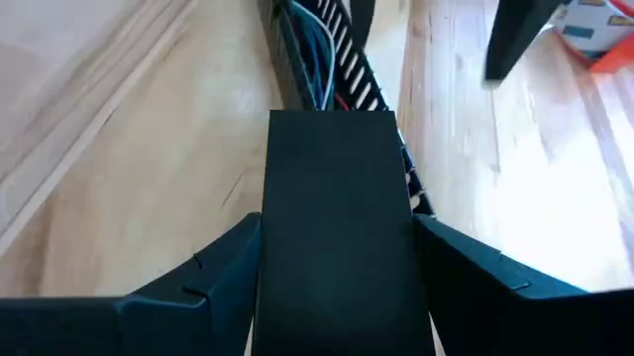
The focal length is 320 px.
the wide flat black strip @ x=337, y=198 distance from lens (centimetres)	10.3
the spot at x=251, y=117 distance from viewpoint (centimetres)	22.1
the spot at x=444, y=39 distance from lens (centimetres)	32.3
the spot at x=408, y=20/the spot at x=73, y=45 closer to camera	spot at x=73, y=45
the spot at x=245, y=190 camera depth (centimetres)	19.5
